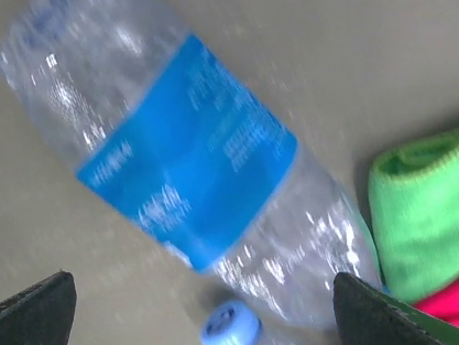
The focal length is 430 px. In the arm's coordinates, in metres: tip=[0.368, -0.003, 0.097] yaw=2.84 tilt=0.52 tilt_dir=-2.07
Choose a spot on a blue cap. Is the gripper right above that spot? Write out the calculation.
Blue cap: pixel (230, 331)
Going straight down, the gripper lands at: (198, 256)
Offset right in the image ≈ 0.019 m
Offset up in the image ≈ -0.057 m
Image right, in the arm's axes = (cos(yaw), sin(yaw)) = (cos(2.84), sin(2.84)) = (-0.955, 0.297)
Image up, in the arm's axes = (-sin(yaw), cos(yaw)) = (-0.297, -0.955)
Move = offset right · image right + offset up · image up = 0.019 · (-0.955, 0.297) + (-0.057) · (-0.297, -0.955) = (-0.001, 0.060) m
Goal = tip + move = (0.368, -0.003) + (-0.001, 0.060) = (0.367, 0.057) m
Distance to move = √((-0.001)² + 0.060²) = 0.060 m
Lined up (within 0.02 m)? 0.060 ≥ 0.02, so no
